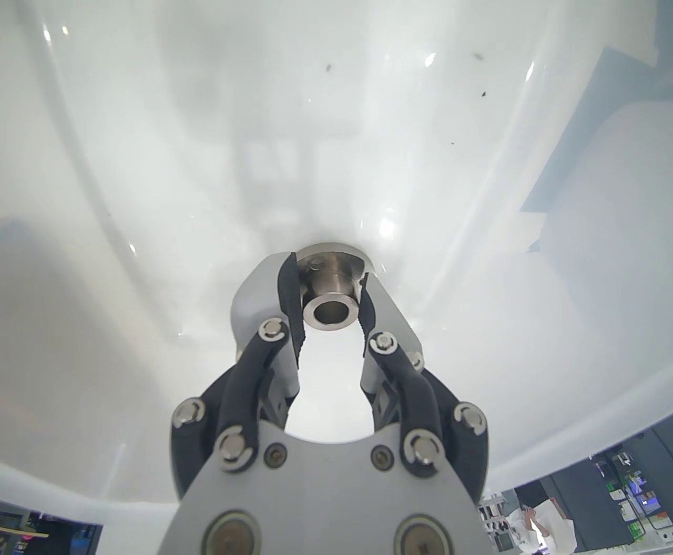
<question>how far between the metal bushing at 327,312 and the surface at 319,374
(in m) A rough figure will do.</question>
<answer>~0.10 m.</answer>
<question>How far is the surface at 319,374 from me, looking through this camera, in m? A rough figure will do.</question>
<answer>~0.21 m.</answer>
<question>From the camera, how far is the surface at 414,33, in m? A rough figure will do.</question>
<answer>~0.08 m.</answer>
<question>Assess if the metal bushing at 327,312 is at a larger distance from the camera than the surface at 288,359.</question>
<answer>Yes.</answer>
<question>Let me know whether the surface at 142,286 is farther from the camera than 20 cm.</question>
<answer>No.</answer>
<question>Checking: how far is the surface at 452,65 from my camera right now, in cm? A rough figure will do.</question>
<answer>~8 cm.</answer>
